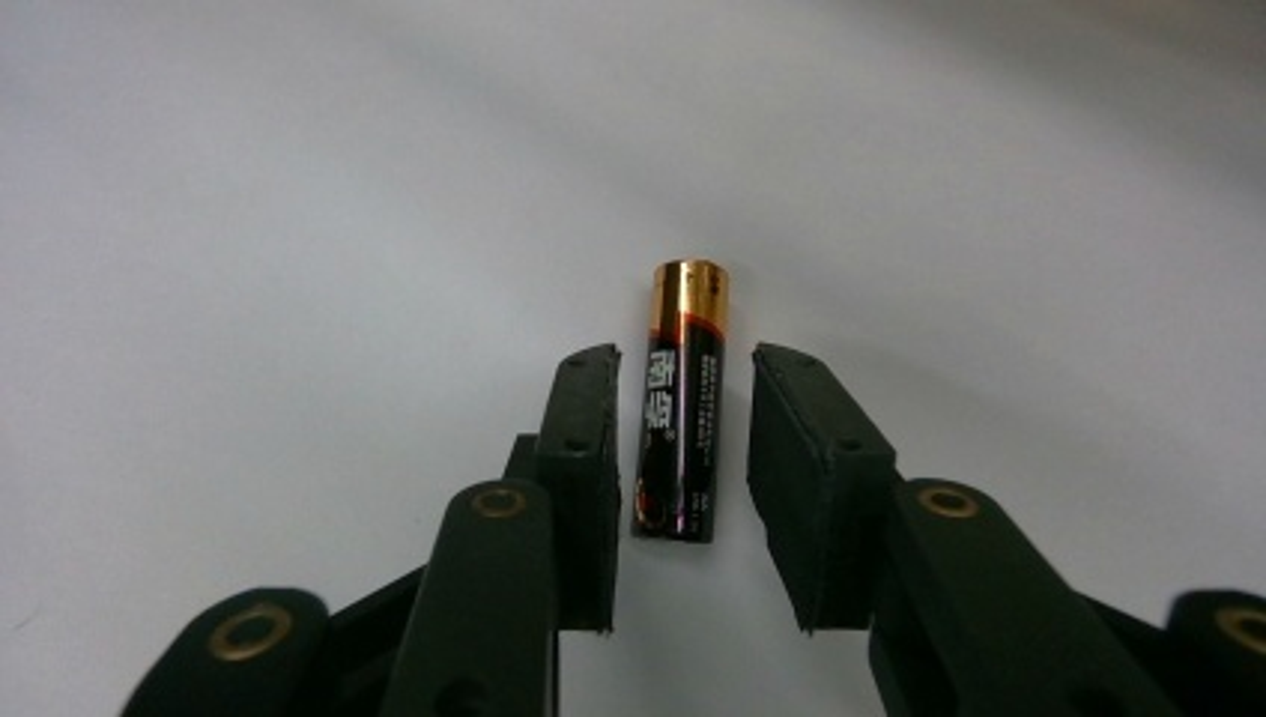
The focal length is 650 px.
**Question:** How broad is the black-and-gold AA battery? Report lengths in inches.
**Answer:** 0.5 inches

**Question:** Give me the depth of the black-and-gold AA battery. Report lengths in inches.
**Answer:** 4.3 inches

